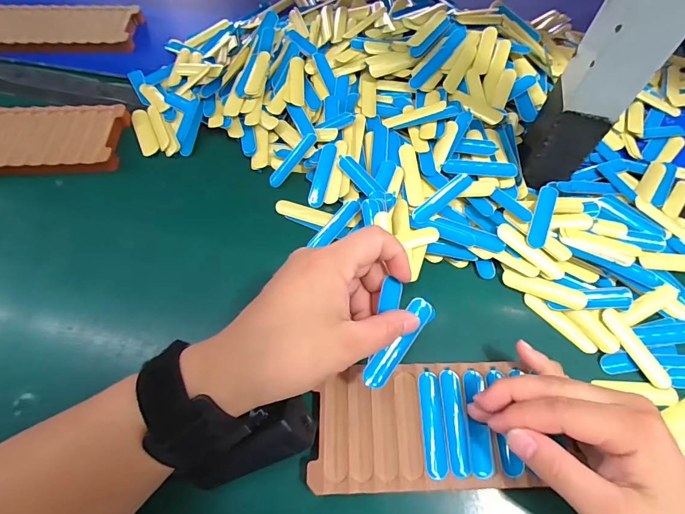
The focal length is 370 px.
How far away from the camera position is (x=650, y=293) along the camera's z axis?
0.946ft

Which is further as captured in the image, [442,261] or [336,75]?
[336,75]

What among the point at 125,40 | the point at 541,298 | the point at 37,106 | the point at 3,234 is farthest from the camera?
the point at 125,40

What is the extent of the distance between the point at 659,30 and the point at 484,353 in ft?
0.767

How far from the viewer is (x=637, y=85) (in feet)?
0.761

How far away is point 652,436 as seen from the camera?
0.588ft

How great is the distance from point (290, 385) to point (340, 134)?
244mm

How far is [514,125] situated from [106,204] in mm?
380

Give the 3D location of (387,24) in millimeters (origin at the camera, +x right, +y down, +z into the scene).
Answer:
(50, -251, 384)

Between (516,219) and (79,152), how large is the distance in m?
0.399

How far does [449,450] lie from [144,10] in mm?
592

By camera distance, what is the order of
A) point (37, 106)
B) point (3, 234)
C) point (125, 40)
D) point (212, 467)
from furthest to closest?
point (125, 40) → point (37, 106) → point (3, 234) → point (212, 467)

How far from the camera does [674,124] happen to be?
37.8 cm

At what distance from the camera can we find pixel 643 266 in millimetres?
294

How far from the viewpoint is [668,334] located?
0.915 feet

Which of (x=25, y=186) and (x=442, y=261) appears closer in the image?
(x=442, y=261)

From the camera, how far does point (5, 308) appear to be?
0.289m

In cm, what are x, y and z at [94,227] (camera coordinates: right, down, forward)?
(-21.2, -2.7, 33.0)

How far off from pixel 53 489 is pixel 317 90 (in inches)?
14.11

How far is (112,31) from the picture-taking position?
1.416ft

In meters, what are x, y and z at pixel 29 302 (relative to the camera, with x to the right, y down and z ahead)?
(-0.231, 0.032, 0.290)

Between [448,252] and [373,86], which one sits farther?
[373,86]

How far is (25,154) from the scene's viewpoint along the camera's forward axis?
349 mm
